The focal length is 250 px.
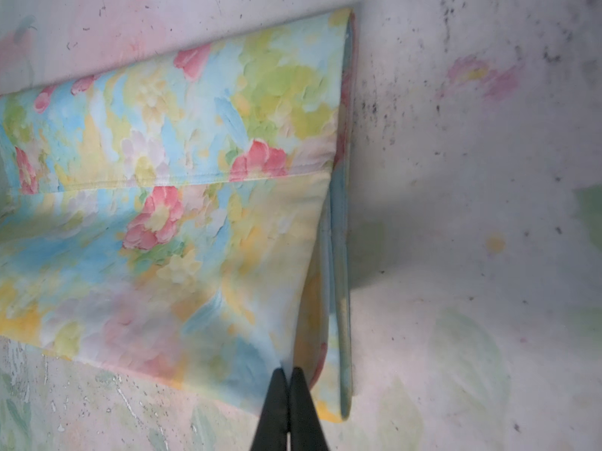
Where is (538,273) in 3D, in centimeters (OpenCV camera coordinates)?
(10.1, 1.9, 11.5)

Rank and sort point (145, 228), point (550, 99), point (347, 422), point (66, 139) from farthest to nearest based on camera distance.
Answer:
point (66, 139), point (145, 228), point (347, 422), point (550, 99)

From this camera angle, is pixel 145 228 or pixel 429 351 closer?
pixel 429 351

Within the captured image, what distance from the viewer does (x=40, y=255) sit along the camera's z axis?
7.69 inches

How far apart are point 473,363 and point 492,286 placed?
0.04 metres

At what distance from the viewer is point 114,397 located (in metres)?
0.23

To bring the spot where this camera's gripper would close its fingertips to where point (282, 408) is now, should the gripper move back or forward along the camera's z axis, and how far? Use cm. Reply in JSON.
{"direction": "back", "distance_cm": 2.1}

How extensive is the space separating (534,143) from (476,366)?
0.316 feet

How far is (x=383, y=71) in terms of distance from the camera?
0.442ft

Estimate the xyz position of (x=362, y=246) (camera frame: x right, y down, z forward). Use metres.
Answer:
(0.033, 0.011, 0.141)

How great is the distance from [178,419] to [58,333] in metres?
0.11

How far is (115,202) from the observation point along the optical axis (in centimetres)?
19.8

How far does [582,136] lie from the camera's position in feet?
0.36

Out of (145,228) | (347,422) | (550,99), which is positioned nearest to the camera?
(550,99)

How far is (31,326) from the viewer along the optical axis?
15.9 centimetres

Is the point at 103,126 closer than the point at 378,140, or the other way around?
the point at 378,140

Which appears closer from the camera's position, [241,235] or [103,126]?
[241,235]

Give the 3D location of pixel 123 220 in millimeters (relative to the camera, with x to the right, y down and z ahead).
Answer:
(-139, -3, 190)

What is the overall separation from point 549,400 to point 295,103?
0.570 feet

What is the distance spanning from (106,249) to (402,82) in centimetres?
21.8

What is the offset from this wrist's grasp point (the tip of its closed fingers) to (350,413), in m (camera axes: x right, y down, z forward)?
(0.035, 0.048, 0.054)

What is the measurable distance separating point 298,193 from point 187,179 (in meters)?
0.08

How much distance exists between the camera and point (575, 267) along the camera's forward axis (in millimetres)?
111

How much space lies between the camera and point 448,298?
127mm

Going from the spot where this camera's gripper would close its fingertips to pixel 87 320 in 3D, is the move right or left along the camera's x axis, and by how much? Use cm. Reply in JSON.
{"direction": "left", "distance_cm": 12.6}

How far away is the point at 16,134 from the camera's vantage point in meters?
0.23

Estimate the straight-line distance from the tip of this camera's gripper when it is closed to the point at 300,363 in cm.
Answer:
1.2
